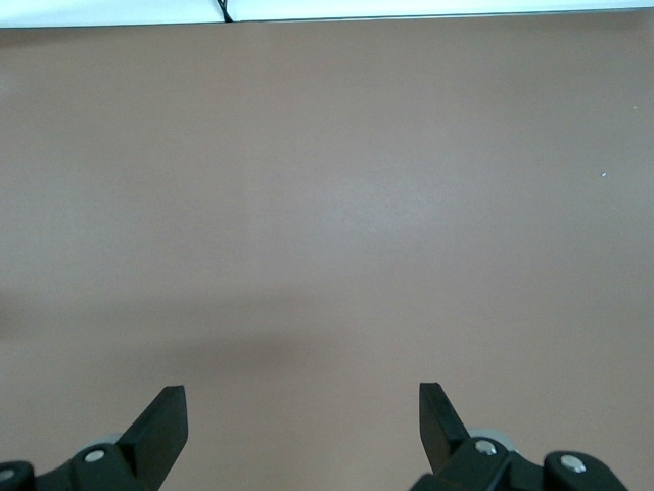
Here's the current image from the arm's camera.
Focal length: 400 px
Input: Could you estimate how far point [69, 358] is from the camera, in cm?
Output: 62.4
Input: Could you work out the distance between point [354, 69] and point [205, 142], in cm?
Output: 26.6
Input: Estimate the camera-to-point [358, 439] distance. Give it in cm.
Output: 63.6
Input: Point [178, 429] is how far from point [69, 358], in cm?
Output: 61.2
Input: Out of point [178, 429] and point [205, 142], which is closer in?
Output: point [178, 429]
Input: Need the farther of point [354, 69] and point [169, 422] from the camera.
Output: point [354, 69]
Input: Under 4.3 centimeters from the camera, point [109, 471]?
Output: Nope
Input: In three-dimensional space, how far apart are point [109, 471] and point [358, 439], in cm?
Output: 60.4
